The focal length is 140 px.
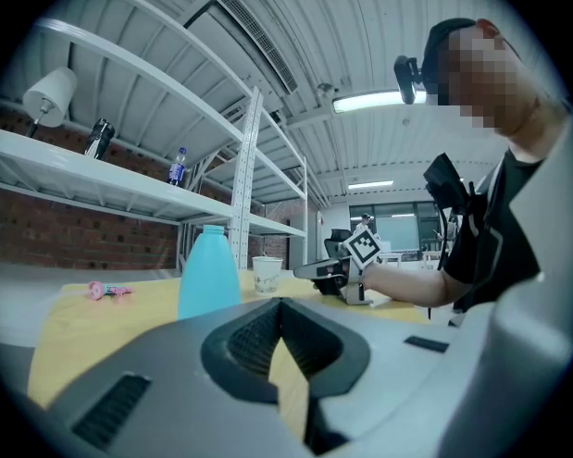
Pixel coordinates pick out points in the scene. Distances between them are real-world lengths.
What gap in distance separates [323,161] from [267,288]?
3422 mm

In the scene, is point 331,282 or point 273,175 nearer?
point 331,282

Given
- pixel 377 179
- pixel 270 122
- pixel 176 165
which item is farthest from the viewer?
pixel 377 179

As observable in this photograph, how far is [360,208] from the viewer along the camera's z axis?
5.05 metres

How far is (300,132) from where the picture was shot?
88.26 inches

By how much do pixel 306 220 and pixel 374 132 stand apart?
221.7 cm

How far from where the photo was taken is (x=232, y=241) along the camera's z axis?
1.931 feet

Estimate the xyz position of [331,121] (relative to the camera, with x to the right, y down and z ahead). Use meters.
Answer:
(0.749, -1.759, 1.900)

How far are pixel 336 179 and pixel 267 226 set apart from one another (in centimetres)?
378.1

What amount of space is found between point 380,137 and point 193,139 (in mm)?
3021

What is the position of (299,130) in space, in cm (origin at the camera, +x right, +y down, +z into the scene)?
(23.8, -175.9, 219.3)

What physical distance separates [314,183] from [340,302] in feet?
11.71

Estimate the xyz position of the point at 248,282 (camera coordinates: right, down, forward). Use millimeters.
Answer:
(-120, 171, 418)

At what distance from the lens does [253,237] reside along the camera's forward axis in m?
1.71

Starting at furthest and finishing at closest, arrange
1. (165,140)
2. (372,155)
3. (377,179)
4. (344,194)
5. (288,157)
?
1. (344,194)
2. (377,179)
3. (372,155)
4. (288,157)
5. (165,140)

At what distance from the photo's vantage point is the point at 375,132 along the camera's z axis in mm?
2015

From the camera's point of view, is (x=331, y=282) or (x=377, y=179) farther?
(x=377, y=179)

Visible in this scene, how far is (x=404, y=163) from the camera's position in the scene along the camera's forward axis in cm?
270.5

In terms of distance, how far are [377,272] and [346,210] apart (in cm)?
536.8

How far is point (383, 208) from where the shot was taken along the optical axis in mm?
4654

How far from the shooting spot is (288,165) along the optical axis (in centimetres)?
159.3

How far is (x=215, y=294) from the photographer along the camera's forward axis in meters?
0.13

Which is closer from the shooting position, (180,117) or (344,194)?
(180,117)
